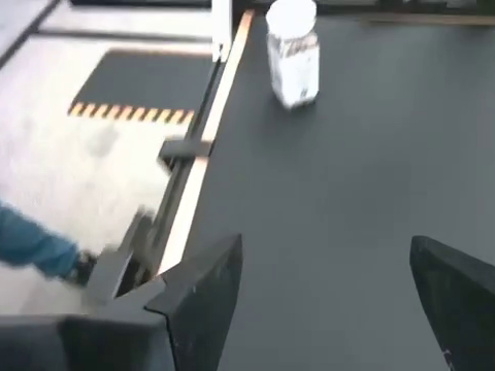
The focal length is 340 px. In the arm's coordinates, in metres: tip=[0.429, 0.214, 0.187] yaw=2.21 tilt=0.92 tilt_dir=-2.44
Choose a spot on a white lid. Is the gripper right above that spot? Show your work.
White lid: at (296, 15)
Going straight down, the gripper lands at: (330, 333)
Offset right in the picture ≈ -0.018 m
Offset up in the picture ≈ 0.263 m
Picture right, in the arm's axes = (cos(yaw), sin(yaw)) = (cos(2.21), sin(2.21)) = (-0.597, 0.803)
Picture up, in the arm's axes = (-sin(yaw), cos(yaw)) = (-0.803, -0.597)
Move = offset right × picture right + offset up × picture up = -0.018 × (-0.597, 0.803) + 0.263 × (-0.803, -0.597) = (-0.200, -0.171) m
New position = tip + move = (0.429, 0.214) + (-0.200, -0.171) = (0.229, 0.043) m
Length of the move = √((-0.200)² + (-0.171)²) = 0.263 m
Lined up (within 0.02 m)? 0.263 ≥ 0.02, so no
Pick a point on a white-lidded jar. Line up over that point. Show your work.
White-lidded jar: at (293, 46)
Going straight down, the gripper lands at: (330, 333)
Offset right in the picture ≈ -0.022 m
Offset up in the picture ≈ 0.245 m
Picture right, in the arm's axes = (cos(yaw), sin(yaw)) = (cos(2.21), sin(2.21)) = (-0.597, 0.803)
Picture up, in the arm's axes = (-sin(yaw), cos(yaw)) = (-0.803, -0.597)
Move = offset right × picture right + offset up × picture up = -0.022 × (-0.597, 0.803) + 0.245 × (-0.803, -0.597) = (-0.184, -0.164) m
New position = tip + move = (0.429, 0.214) + (-0.184, -0.164) = (0.245, 0.050) m
Length of the move = √((-0.184)² + (-0.164)²) = 0.246 m
Lined up before moving (within 0.02 m)? 0.246 ≥ 0.02, so no
